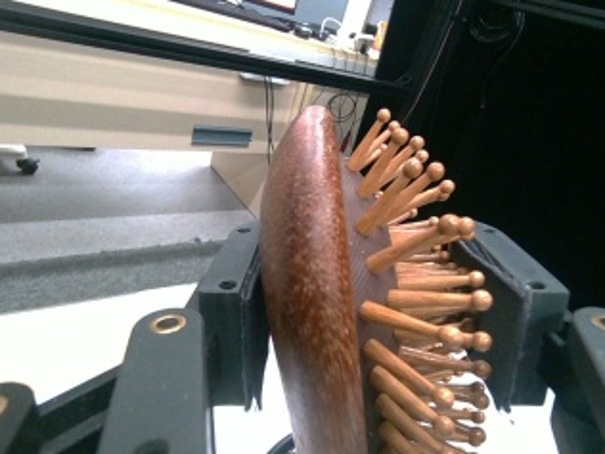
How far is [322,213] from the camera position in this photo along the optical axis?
0.249 ft

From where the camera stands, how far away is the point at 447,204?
148.3 centimetres

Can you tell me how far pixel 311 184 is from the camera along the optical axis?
3.11 inches

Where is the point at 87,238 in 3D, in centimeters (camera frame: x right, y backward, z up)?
(-69.7, -136.3, -3.8)

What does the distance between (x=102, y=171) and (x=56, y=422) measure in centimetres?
187.3

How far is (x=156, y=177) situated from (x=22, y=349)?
5.334 ft

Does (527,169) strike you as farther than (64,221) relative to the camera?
No

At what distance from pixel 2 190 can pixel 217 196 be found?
763 mm

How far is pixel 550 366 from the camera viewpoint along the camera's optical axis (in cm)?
7.7

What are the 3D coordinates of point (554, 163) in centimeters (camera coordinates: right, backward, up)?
(72.5, -116.1, 18.2)

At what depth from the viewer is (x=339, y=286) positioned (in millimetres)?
71

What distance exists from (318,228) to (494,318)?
1.72 inches

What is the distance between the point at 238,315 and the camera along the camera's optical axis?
0.082 m

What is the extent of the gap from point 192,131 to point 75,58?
38.0cm

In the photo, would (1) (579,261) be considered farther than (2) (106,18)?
Yes

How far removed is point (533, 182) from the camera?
1220 millimetres

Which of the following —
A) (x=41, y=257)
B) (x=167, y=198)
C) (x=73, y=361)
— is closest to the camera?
(x=73, y=361)

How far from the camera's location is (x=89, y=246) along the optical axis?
133.0 cm

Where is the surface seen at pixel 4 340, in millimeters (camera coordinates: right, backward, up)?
(-212, -301, -81)

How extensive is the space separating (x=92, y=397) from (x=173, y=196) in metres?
1.746

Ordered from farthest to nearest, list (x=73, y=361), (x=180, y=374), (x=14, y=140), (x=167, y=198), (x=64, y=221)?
(x=167, y=198)
(x=64, y=221)
(x=14, y=140)
(x=73, y=361)
(x=180, y=374)

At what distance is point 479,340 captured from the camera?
0.270ft

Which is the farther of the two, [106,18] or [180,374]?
[106,18]
